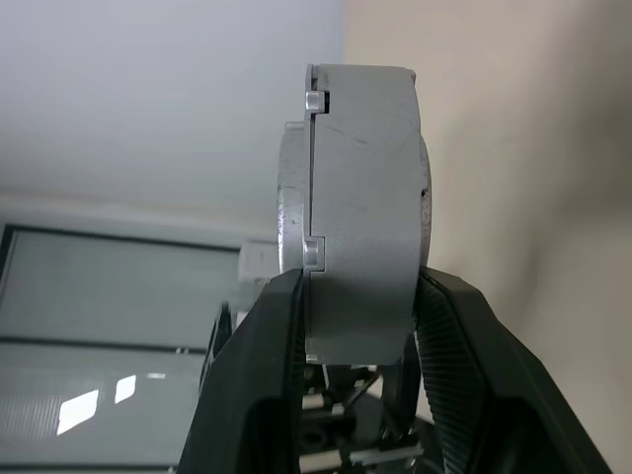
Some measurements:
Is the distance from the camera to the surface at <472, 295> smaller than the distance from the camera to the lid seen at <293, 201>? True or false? True
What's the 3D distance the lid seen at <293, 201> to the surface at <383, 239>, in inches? Roughly 1.0 inches in a straight line.
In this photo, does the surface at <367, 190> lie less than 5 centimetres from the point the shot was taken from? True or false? False
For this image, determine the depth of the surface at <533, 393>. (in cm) I'd say 6.1 centimetres.
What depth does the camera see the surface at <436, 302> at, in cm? It's roughly 7.9 centimetres from the lens.
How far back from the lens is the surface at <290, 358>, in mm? Close to 63 millimetres.
